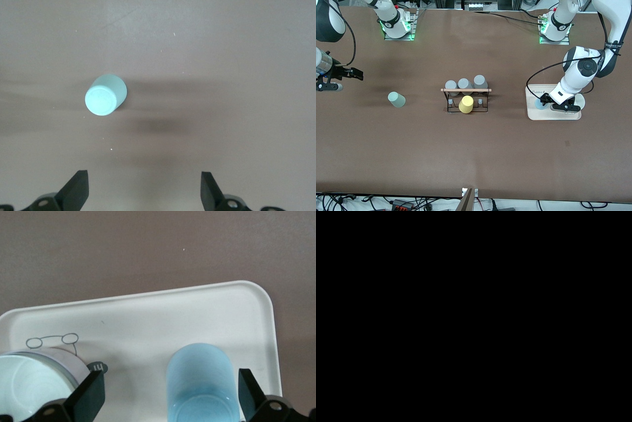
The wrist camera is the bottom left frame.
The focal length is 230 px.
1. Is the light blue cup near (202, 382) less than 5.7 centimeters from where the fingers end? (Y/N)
Y
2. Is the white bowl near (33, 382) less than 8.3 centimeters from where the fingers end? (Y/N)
N
